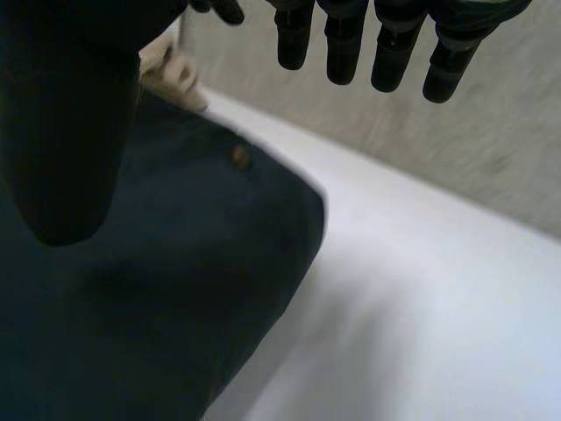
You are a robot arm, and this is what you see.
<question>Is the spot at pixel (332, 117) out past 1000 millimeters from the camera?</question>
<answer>No</answer>
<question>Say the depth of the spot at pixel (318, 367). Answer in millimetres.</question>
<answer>202 millimeters</answer>
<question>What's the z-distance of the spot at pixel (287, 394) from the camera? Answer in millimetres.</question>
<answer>183 millimeters</answer>
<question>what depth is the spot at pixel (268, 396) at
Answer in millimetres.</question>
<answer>180 millimeters</answer>
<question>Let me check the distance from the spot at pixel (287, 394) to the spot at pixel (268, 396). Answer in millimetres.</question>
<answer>10 millimeters</answer>
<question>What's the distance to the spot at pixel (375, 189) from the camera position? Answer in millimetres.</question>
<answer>504 millimeters</answer>
